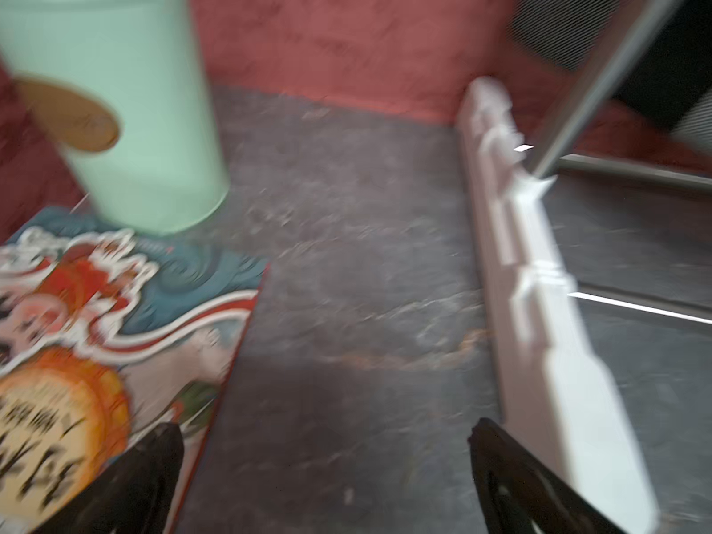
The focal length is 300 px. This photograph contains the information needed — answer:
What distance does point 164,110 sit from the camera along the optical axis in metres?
0.165

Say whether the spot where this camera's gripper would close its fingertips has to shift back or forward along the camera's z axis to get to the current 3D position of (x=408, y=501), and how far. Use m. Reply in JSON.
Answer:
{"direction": "forward", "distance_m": 0.057}

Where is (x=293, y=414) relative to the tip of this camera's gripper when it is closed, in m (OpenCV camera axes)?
(-0.025, 0.027, 0.069)

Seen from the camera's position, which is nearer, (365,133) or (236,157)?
(236,157)

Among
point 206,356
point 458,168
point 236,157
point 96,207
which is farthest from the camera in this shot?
point 458,168

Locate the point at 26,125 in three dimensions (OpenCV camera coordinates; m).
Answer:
(-0.270, -0.109, 0.217)

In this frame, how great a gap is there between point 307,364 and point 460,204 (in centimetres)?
20.2

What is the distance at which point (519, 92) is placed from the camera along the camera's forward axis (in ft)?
1.244

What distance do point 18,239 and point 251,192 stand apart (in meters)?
0.163

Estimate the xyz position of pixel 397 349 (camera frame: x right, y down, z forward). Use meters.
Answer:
(0.025, 0.050, 0.197)

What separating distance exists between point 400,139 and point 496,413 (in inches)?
10.75

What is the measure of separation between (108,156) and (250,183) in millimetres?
114

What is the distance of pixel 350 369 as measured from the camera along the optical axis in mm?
184

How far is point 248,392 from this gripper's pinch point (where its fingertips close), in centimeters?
9.0

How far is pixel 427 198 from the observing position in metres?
0.292

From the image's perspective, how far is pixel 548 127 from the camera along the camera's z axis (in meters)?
0.207

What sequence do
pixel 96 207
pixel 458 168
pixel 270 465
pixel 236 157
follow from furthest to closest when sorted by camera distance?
pixel 458 168 → pixel 236 157 → pixel 96 207 → pixel 270 465

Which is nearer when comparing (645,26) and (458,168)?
(645,26)

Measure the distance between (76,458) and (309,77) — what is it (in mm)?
407

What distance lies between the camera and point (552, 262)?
20.1cm

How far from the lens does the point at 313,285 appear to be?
0.704 feet

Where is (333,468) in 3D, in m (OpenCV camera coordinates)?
(-0.012, 0.097, 0.153)

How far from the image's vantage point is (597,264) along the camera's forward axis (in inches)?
10.79

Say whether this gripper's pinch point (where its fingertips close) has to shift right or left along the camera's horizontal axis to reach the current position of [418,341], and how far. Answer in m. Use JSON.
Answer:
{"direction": "right", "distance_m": 0.050}

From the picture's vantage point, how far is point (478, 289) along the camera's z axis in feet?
0.773

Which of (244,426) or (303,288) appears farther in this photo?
(303,288)

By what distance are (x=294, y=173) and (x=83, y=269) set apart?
18.0 centimetres
